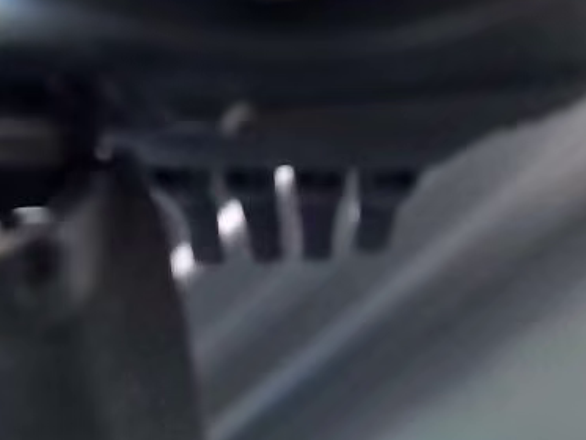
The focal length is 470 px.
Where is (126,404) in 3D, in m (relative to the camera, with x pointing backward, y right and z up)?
(-0.059, -0.021, -0.023)

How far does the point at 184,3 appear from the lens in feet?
0.169

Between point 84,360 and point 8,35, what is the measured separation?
0.114 feet

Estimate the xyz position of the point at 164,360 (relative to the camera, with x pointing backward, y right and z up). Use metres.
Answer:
(-0.067, -0.019, -0.020)

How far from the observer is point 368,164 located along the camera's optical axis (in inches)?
2.75

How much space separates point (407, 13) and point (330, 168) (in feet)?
0.082

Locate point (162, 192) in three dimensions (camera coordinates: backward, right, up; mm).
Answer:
(-102, -27, 5)

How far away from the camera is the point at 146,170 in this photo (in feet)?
0.284

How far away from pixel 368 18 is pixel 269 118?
18mm

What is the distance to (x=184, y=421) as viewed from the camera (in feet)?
0.236

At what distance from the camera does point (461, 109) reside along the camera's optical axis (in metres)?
0.061

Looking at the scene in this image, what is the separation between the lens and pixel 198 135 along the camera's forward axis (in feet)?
0.215

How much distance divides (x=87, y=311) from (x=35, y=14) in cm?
3.0

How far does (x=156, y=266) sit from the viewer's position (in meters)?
0.067

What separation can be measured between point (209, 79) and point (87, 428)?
4.3 cm

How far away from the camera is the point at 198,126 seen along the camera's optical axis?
6.4 cm

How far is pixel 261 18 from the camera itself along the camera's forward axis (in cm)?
5.2

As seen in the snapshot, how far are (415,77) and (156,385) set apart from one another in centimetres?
5.3
